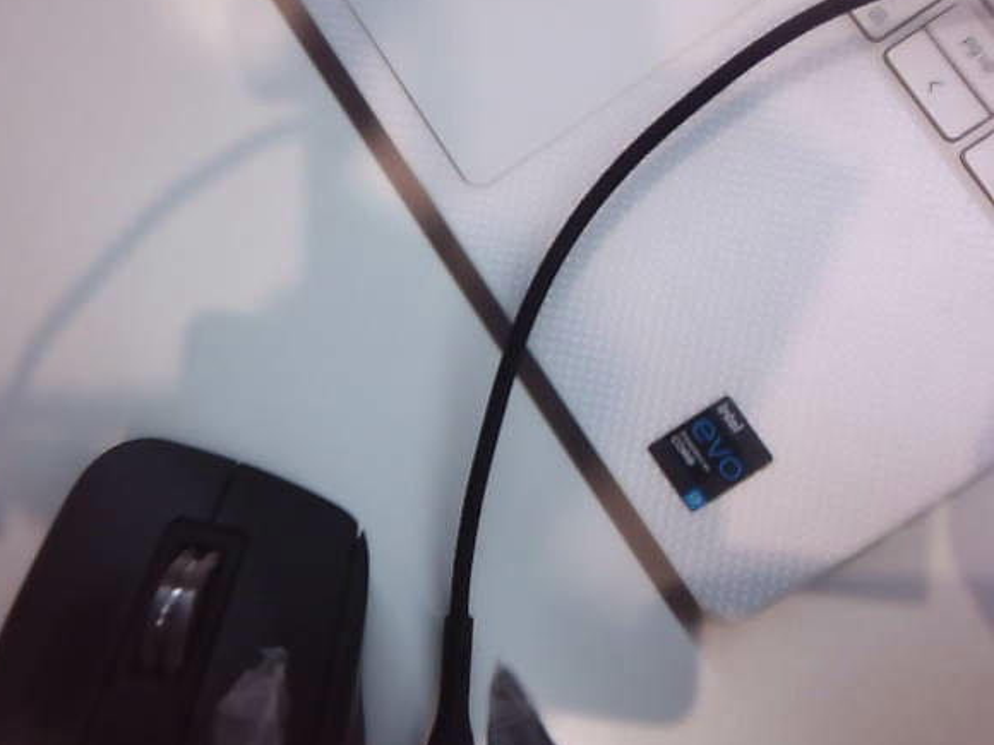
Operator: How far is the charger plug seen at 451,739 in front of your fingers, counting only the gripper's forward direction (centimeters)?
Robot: 2.2 cm
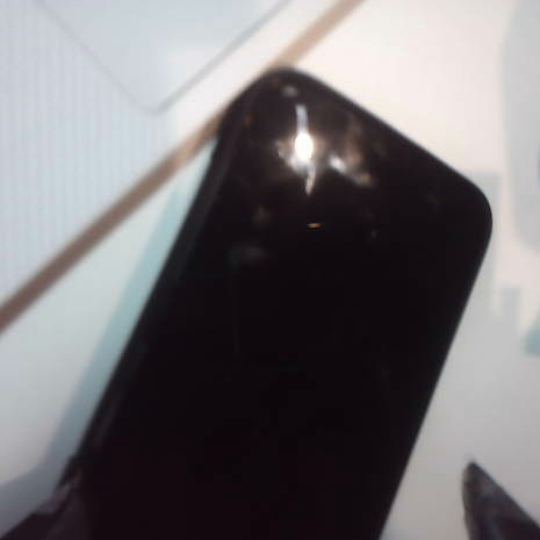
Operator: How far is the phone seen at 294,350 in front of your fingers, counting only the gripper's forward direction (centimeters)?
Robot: 4.1 cm
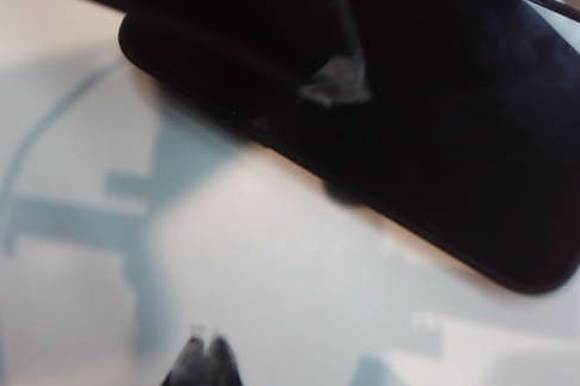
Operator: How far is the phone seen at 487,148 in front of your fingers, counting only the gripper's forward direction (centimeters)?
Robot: 7.5 cm
